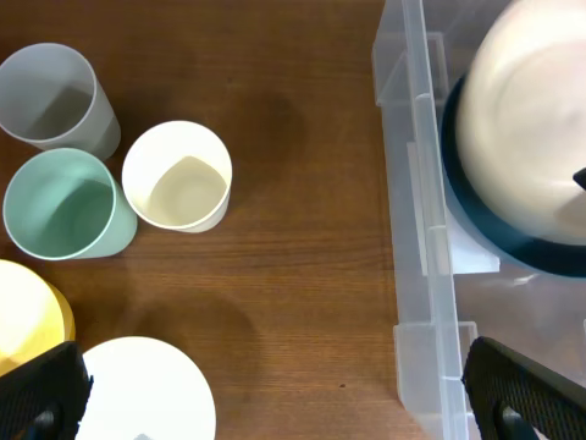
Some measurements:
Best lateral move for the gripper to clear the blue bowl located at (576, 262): left.
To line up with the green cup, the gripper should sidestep left.
